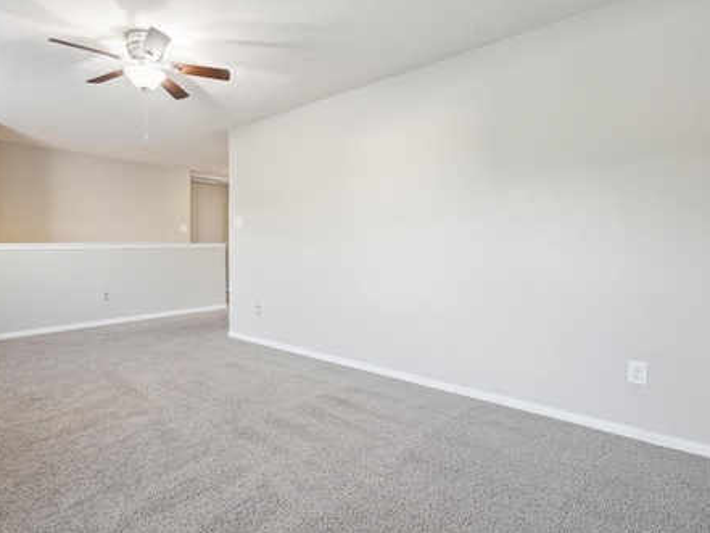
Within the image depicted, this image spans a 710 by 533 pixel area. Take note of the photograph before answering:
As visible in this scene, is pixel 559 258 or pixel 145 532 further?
pixel 559 258

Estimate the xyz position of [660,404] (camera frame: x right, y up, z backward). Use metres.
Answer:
(1.65, -0.75, -2.55)

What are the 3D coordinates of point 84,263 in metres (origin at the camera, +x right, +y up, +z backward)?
(-3.65, 0.04, -5.13)

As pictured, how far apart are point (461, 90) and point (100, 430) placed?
10.9 feet

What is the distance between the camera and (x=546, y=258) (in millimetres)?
2854

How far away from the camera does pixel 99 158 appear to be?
6.09 metres

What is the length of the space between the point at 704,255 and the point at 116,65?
13.2 feet

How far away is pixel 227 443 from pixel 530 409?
1.97 meters

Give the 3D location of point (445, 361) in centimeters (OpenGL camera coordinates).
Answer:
(65, -72, -331)

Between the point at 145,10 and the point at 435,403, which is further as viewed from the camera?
the point at 435,403

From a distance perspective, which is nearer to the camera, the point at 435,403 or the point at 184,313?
the point at 435,403

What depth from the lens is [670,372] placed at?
252cm

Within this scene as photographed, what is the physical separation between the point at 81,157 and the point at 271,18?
5.07m

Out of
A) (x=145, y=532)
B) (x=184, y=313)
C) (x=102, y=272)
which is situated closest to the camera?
(x=145, y=532)

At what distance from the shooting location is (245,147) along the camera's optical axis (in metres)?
4.66

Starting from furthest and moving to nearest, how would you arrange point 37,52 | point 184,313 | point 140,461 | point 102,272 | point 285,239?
point 184,313
point 102,272
point 285,239
point 37,52
point 140,461

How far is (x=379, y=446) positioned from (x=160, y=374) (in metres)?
2.06

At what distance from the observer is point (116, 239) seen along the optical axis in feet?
21.2

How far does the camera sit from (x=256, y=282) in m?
4.64

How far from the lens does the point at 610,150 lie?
2.63m

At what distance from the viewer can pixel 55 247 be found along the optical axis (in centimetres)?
480

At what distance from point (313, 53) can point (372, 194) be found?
123cm

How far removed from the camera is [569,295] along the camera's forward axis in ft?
9.14
